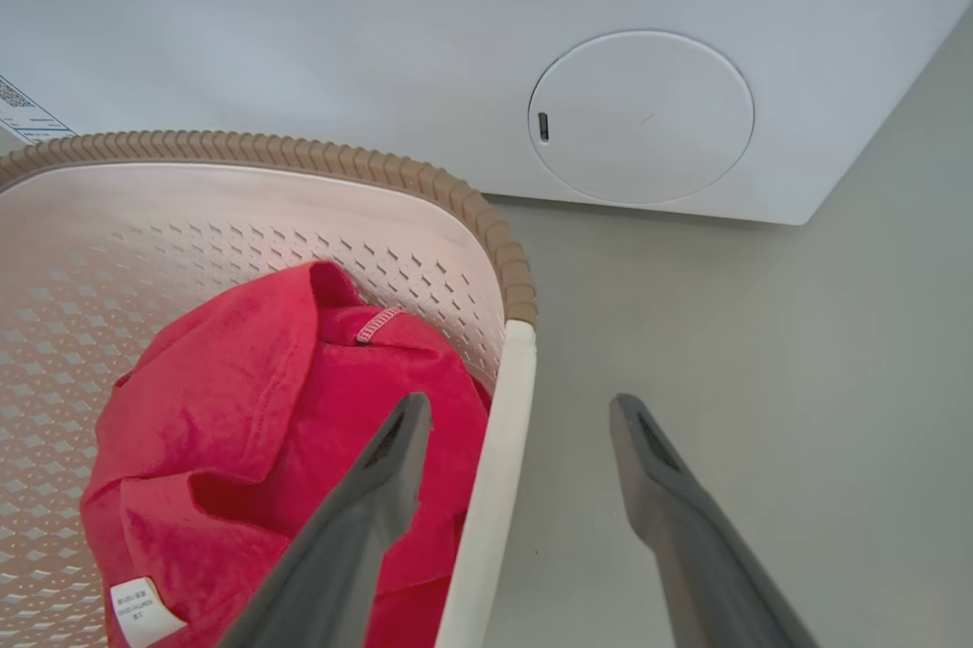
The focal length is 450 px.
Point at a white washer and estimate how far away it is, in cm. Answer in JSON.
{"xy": [385, 74], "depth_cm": 22.9}
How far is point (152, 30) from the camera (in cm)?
22.2
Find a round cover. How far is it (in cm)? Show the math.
Position in the image: (641, 119)
Endpoints: (529, 127), (753, 107)
Span in pixels = sqrt((753 - 529)**2 + (127 - 107)**2) = 225 px
Actual span ~ 11.1 cm
Depth = focal length * actual span / span in pixels = 450 * 11.1 / 225 = 22.2 cm
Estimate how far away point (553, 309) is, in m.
0.30
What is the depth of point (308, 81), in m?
0.24
